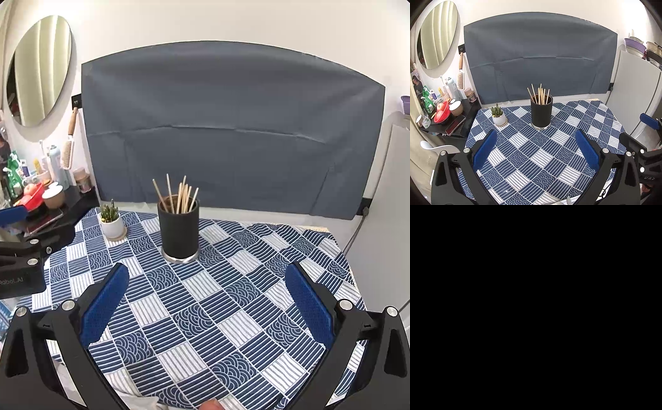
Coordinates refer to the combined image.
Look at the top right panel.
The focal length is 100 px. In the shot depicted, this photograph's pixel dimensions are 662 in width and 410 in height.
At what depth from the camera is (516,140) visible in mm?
445

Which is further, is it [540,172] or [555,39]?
[555,39]

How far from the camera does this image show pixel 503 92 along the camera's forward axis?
65.4 cm

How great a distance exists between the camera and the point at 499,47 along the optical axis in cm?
47.2

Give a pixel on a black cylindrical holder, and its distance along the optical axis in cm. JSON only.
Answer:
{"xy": [541, 112], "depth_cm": 43.8}

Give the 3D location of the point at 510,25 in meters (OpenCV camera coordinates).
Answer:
(-0.145, -0.435, 0.406)

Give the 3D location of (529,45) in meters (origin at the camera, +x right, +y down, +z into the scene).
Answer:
(-0.034, -0.331, 0.496)

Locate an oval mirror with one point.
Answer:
(438, 34)

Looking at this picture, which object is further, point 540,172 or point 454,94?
point 454,94

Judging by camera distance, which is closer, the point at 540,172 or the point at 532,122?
the point at 540,172

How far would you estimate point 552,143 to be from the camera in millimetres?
424

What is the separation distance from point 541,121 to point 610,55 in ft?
2.576

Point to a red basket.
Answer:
(444,112)

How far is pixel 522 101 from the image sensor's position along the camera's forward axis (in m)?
0.722

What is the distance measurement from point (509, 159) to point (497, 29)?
680 mm

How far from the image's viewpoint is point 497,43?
1.500ft

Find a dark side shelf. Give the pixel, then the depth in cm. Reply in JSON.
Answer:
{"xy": [462, 124], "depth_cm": 42.6}

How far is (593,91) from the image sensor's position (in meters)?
0.749

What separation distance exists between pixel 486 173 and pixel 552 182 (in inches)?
10.88

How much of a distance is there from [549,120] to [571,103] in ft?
0.882

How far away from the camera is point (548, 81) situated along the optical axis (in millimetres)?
650

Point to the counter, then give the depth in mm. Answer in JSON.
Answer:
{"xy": [591, 119], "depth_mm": 529}
